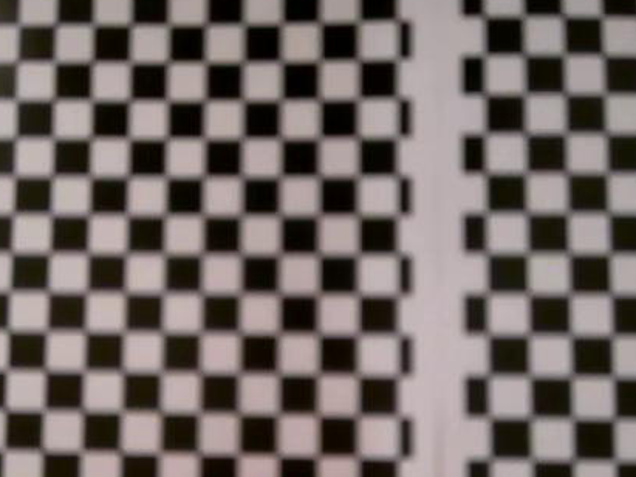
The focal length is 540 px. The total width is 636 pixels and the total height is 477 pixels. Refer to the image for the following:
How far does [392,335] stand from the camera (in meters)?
0.093

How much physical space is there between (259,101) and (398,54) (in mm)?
25

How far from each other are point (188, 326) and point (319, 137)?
0.131 ft

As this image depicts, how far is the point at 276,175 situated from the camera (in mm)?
94

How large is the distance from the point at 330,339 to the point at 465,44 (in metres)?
0.056

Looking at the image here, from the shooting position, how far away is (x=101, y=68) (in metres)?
0.094

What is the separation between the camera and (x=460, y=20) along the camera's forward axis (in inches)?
3.87

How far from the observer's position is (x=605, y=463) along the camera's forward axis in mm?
93

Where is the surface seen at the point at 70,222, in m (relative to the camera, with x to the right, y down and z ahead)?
(-0.043, -0.003, 0.091)

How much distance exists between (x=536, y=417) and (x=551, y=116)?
0.169ft

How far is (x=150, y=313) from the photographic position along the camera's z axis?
0.297 feet

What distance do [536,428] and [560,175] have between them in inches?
1.70

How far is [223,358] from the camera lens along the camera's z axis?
9.1cm

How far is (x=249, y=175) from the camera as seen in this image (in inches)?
3.69

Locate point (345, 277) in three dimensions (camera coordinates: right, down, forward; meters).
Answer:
(0.005, 0.007, 0.093)

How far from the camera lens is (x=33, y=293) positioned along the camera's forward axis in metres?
0.089

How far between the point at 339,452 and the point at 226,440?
0.064 feet

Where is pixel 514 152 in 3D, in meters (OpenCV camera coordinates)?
(0.034, -0.015, 0.097)
